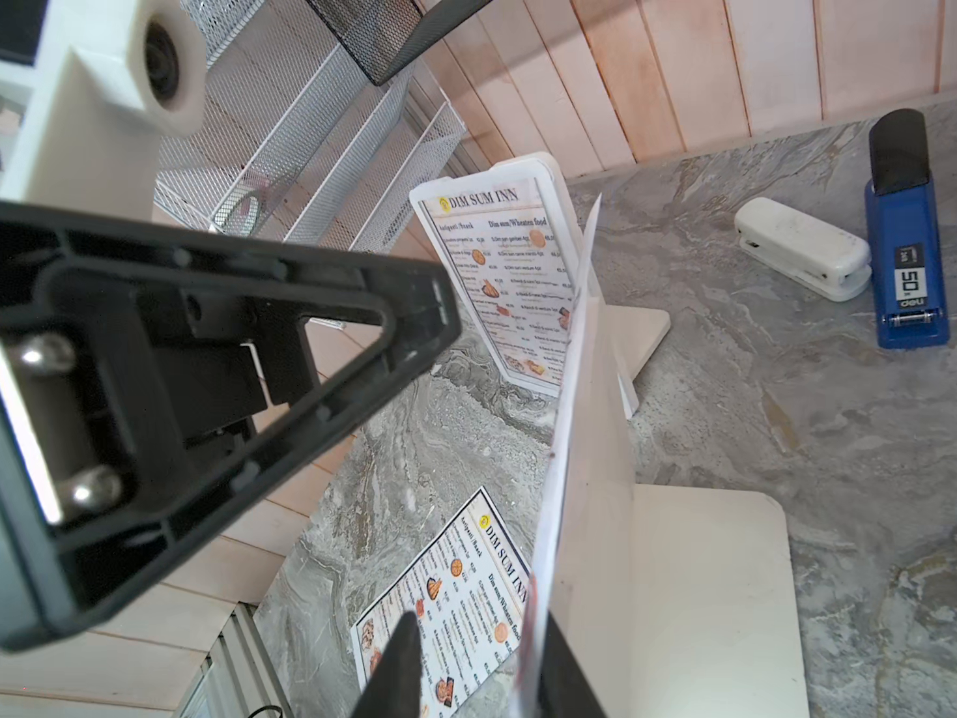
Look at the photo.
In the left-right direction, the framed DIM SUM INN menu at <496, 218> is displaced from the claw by 11mm right.
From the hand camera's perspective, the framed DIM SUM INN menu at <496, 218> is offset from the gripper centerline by 47mm up.
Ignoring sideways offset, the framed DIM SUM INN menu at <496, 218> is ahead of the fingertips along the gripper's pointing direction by 279mm.
